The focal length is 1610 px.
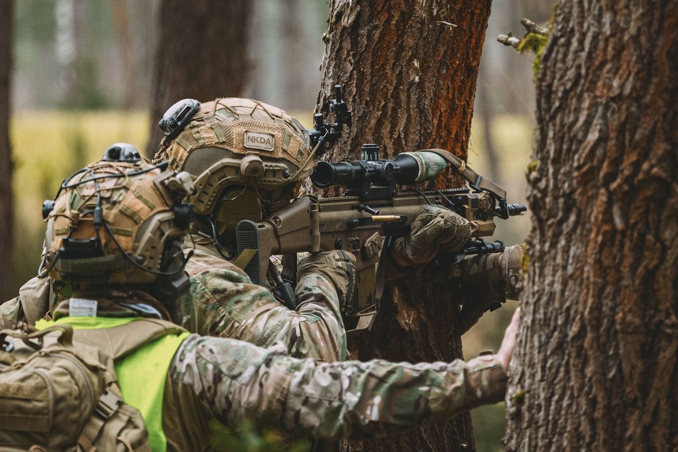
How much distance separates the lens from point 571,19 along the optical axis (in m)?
5.09

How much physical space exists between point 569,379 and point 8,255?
11963mm

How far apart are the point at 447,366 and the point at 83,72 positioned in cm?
2594

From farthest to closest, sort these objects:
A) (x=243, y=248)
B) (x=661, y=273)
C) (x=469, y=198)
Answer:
(x=469, y=198) > (x=243, y=248) > (x=661, y=273)

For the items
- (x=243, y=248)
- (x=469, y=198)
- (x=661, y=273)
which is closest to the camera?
(x=661, y=273)

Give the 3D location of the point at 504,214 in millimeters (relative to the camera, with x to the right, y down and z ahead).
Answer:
(968, -68, 9422)

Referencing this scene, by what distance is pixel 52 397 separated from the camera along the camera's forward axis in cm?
483

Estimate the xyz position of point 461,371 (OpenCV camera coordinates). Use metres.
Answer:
(0.40, 0.48, 5.25)

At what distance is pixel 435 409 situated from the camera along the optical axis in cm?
514

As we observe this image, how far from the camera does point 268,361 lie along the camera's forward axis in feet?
17.6

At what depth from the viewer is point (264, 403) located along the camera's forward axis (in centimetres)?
521

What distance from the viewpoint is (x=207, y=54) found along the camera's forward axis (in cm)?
2005

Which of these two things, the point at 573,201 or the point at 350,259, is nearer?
the point at 573,201

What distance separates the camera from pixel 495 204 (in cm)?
941

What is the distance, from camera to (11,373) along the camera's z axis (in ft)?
16.5

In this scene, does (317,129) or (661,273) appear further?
(317,129)

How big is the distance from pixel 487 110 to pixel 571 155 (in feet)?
113

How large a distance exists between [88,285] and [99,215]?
35 centimetres

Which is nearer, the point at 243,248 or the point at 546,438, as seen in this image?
the point at 546,438

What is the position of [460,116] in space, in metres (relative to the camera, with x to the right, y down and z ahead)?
(0.76, -0.69, 10.05)

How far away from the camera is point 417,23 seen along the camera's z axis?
9.72 m

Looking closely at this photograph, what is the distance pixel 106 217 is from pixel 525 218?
28.9 m

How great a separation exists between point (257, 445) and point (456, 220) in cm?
419
